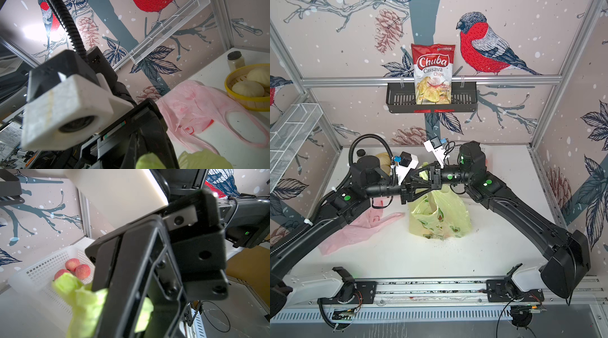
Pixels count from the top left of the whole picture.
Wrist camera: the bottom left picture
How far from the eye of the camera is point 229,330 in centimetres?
42.4

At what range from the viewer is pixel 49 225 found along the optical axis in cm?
55.3

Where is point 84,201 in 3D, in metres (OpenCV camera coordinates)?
(-0.363, -0.342, 0.684)

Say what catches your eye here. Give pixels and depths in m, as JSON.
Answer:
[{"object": "white perforated basket", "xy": [43, 271], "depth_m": 0.415}]

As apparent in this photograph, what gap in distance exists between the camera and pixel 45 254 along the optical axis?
0.560 meters

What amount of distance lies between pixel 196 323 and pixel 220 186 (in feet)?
2.062

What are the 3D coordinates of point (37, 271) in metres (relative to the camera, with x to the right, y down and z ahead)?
(-0.404, 0.079, 0.395)

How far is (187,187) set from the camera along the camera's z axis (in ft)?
0.345

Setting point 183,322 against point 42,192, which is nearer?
point 183,322

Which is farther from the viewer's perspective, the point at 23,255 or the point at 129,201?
the point at 23,255

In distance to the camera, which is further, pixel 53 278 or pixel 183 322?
pixel 53 278

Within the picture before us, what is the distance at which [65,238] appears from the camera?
665 millimetres

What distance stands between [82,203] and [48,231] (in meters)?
0.286

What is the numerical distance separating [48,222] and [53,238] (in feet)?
0.303

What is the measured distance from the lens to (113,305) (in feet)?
0.120

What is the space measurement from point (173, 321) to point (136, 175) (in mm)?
83

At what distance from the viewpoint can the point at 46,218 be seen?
526 mm

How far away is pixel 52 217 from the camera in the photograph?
558 millimetres
